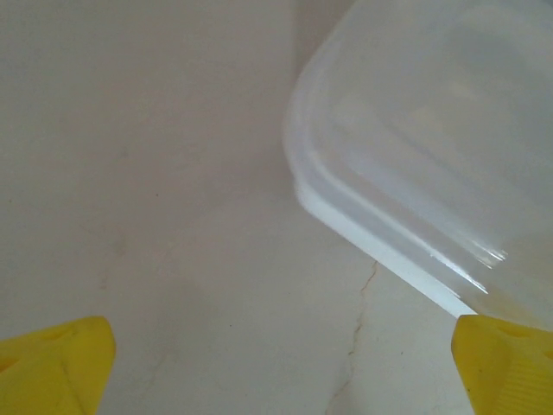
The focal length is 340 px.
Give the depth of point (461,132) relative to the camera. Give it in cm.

16.7

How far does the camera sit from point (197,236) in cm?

15.6

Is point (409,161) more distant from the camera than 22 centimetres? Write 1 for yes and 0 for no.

0

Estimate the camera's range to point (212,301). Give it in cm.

15.2

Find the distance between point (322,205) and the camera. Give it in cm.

16.1

